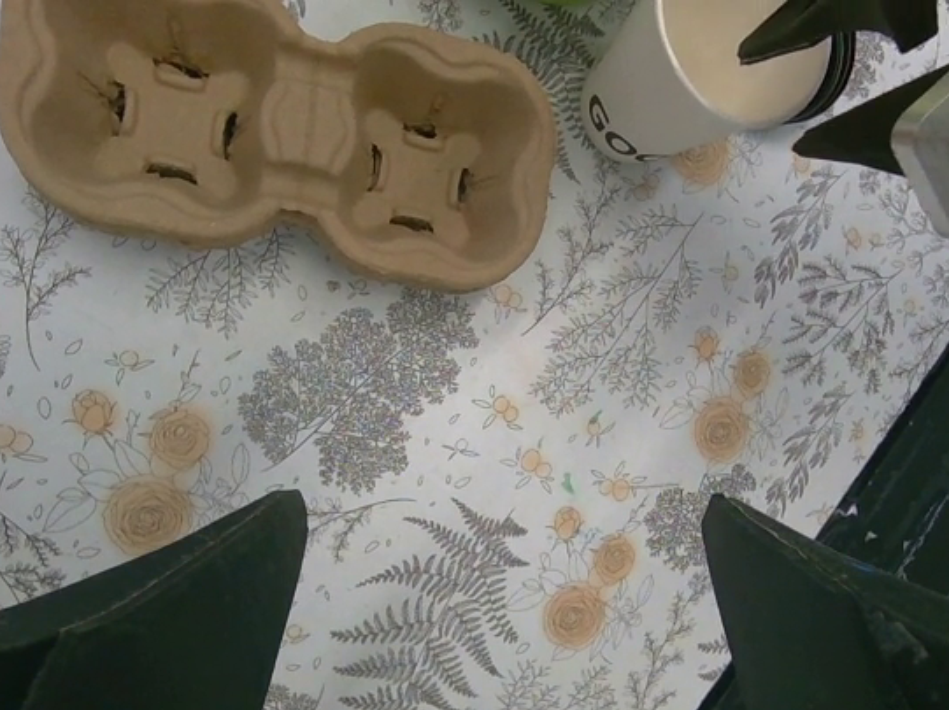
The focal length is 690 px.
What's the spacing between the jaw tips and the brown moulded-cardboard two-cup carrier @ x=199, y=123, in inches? 10 in
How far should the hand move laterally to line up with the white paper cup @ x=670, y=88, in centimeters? 7 cm right
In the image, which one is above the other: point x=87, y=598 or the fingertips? the fingertips
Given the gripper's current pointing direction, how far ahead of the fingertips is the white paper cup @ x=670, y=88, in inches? 9 in
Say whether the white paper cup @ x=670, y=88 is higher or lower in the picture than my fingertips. higher
